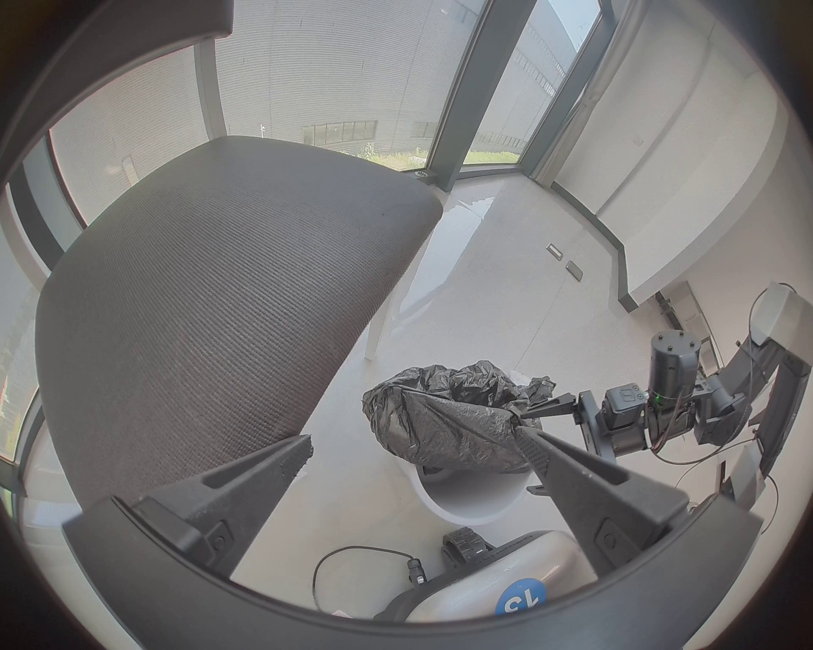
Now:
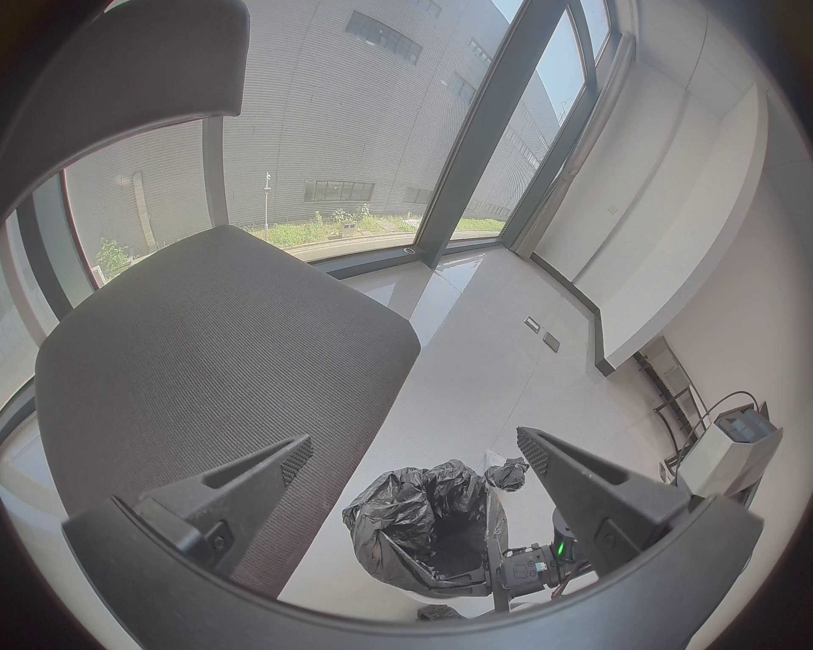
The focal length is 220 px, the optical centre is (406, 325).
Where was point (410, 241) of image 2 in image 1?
[422, 167]
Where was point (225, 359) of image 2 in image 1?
[228, 217]
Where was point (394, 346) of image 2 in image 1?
[414, 204]
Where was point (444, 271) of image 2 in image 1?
[461, 196]
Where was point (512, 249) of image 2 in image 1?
[532, 177]
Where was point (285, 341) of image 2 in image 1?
[293, 197]
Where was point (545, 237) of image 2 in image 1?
[567, 165]
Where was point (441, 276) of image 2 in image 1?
[458, 200]
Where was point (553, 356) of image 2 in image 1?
[576, 285]
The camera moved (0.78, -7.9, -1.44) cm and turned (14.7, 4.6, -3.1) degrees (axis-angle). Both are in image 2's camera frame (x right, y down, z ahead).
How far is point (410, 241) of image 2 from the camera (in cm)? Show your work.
In image 1: (422, 167)
Lens distortion: too large to triangulate
Estimated depth ≈ 126.0 cm
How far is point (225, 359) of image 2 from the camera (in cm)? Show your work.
In image 1: (228, 217)
Lens distortion: too large to triangulate
Estimated depth ≈ 14.0 cm
